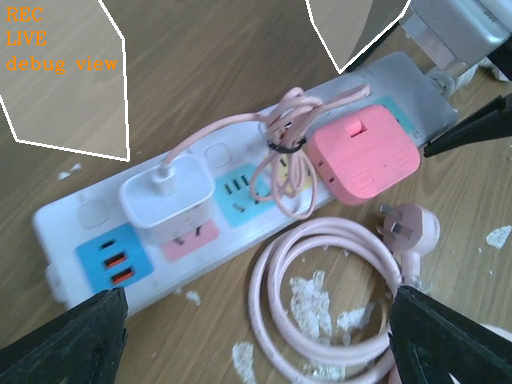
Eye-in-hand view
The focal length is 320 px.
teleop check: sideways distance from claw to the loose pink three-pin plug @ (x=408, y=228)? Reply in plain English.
Estimate: 10.2 cm right.
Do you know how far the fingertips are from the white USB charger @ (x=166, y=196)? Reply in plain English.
Looks like 7.5 cm.
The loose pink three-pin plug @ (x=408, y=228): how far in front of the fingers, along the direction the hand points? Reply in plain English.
10.9 cm more.
